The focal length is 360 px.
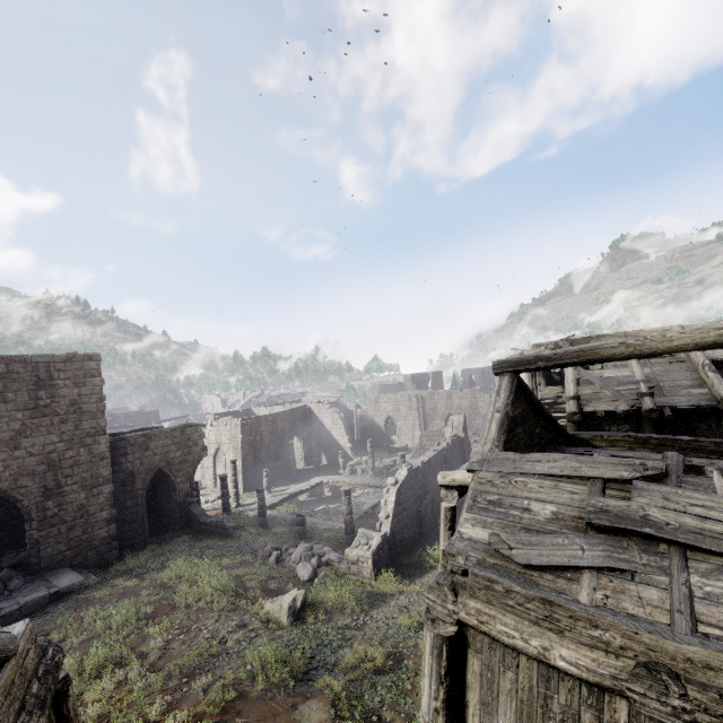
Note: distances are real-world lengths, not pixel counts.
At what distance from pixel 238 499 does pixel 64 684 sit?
2785cm

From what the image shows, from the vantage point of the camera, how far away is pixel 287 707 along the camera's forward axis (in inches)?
314

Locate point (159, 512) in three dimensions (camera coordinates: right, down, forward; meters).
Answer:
(-13.36, 9.99, 23.95)

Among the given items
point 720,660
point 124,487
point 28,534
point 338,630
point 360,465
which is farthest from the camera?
point 360,465

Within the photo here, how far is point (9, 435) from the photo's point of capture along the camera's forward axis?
15.6 m

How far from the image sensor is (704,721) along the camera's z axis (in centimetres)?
356

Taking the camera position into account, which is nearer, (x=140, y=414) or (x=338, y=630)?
(x=338, y=630)

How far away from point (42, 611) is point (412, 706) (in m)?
14.5

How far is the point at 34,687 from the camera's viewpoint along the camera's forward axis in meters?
3.40

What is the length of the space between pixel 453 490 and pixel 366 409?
39.4 metres

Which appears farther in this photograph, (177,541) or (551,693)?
(177,541)

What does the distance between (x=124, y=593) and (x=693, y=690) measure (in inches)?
682

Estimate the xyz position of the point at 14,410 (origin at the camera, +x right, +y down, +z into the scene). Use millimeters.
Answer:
(-15142, 2142, 15758)

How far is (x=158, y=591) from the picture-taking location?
13.8 metres

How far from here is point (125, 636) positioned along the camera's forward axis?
1116cm

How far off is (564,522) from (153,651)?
37.9ft

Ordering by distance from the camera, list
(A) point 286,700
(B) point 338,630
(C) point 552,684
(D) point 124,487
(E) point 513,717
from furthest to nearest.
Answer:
(D) point 124,487, (B) point 338,630, (A) point 286,700, (E) point 513,717, (C) point 552,684

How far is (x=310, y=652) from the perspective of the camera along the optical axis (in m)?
10.2

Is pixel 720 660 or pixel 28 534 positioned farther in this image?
pixel 28 534

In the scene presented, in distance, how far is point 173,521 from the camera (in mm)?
23172

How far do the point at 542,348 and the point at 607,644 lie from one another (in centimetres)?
1846

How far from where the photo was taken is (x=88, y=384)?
1800cm

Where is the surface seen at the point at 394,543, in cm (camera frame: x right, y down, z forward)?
(159, 871, 1727)
